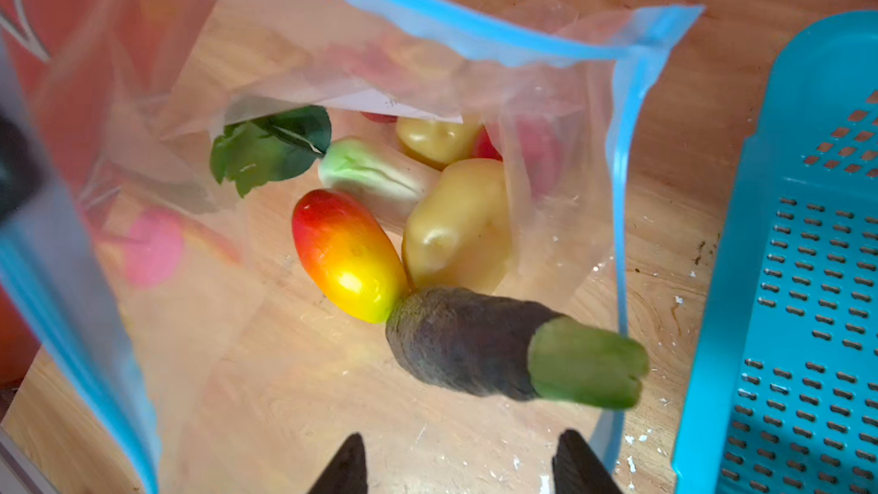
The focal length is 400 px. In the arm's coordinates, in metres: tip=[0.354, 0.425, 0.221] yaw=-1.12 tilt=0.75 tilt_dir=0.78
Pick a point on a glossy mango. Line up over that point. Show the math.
Glossy mango: pixel (346, 253)
Spot straight below the gripper: (543, 366)
Gap right in the picture ≈ -0.088 m
Gap up in the picture ≈ 0.061 m
Picture right, in the arm's axes = (cos(yaw), sin(yaw)) = (cos(-1.12), sin(-1.12)) = (0.436, -0.900)
Picture up, in the arm's axes = (-sin(yaw), cos(yaw)) = (0.900, 0.436)
Move = gap right * picture right + gap up * picture up = -0.088 * (0.436, -0.900) + 0.061 * (0.900, 0.436) = (0.017, 0.106) m
Target = tip + move = (0.354, 0.425) + (0.017, 0.106) = (0.371, 0.531) m
Distance to move = sqrt(0.017^2 + 0.106^2) = 0.107 m
Lined up before moving (within 0.02 m)? 0.107 >= 0.02, so no
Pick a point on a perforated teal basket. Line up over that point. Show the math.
Perforated teal basket: pixel (875, 247)
Spot straight below the gripper: (543, 366)
Gap right in the picture ≈ 0.201 m
Gap up in the picture ≈ 0.069 m
Picture right, in the arm's axes = (cos(yaw), sin(yaw)) = (cos(-1.12), sin(-1.12)) = (0.436, -0.900)
Picture up, in the arm's axes = (-sin(yaw), cos(yaw)) = (0.900, 0.436)
Move = gap right * picture right + gap up * picture up = 0.201 * (0.436, -0.900) + 0.069 * (0.900, 0.436) = (0.150, -0.151) m
Target = tip + move = (0.354, 0.425) + (0.150, -0.151) = (0.504, 0.274) m
Distance to move = sqrt(0.150^2 + (-0.151)^2) = 0.213 m
Lined up before moving (within 0.02 m)? 0.213 >= 0.02, so no
